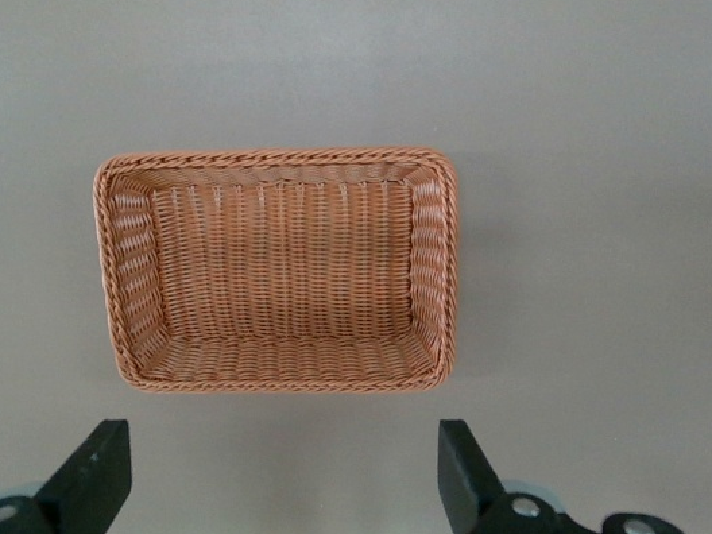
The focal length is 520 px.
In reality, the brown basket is 9.3 inches wide.
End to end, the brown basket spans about 13.3 inches.
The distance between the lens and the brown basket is 22.0 inches.
